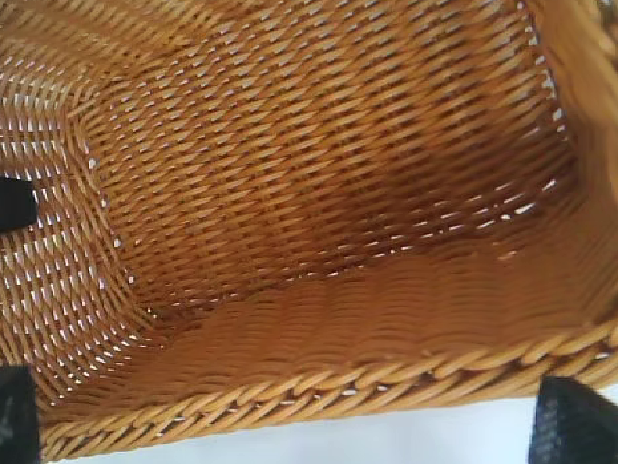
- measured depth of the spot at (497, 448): 0.292 m
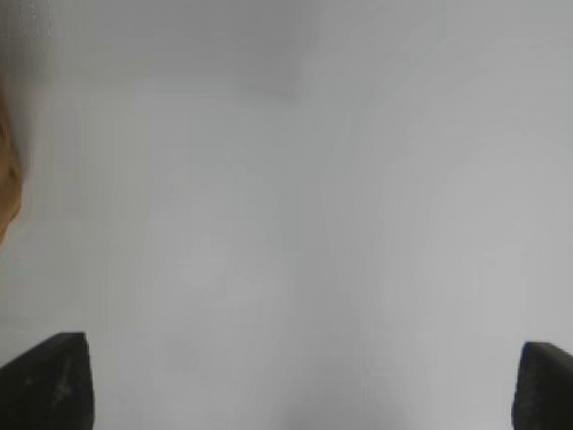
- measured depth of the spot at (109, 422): 0.339 m
